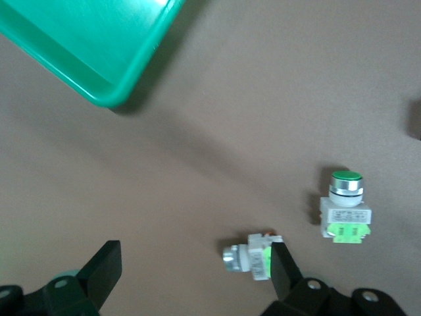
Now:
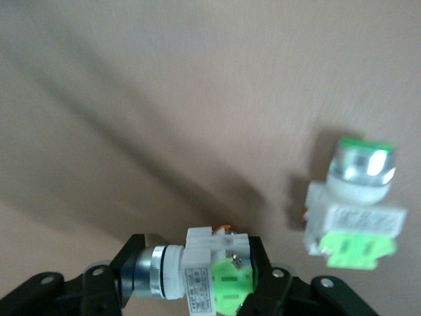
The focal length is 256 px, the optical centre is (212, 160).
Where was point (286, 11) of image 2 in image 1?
[296, 109]
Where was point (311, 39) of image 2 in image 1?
[311, 121]
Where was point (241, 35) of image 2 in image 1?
[273, 122]
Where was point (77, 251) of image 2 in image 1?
[186, 245]
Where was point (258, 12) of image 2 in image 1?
[281, 111]
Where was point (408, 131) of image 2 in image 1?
[374, 163]
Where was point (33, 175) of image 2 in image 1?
[163, 202]
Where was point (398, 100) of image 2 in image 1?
[364, 147]
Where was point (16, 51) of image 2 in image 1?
[158, 140]
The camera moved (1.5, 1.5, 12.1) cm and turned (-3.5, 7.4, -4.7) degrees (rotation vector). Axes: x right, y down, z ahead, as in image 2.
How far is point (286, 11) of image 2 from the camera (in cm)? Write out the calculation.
In image 1: (296, 109)
Lens distortion: small
Corrected for the turn = (296, 109) rotated by (3.5, -7.4, 4.7) degrees = (266, 100)
Shift in y = 100 − 11 = 89 px
Pixels from centre = 100 − 160 = -60 px
Depth = (focal length × move down − pixels from centre × move ahead) ÷ shift = (256 × 1.5 − (-60) × 12.1) ÷ 89 = (384 − (-726)) ÷ 89 = 1110 ÷ 89 = 12.5 cm
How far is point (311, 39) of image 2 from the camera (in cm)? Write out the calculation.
In image 1: (311, 121)
Lens distortion: small
Corrected for the turn = (311, 121) rotated by (3.5, -7.4, 4.7) degrees = (279, 113)
Shift in y = 113 − 39 = 74 px
Pixels from centre = 113 − 160 = -47 px
Depth = (focal length × move down − pixels from centre × move ahead) ÷ shift = (256 × 1.5 − (-47) × 12.1) ÷ 74 = (384 − (-568.7)) ÷ 74 = 952.7 ÷ 74 = 12.9 cm
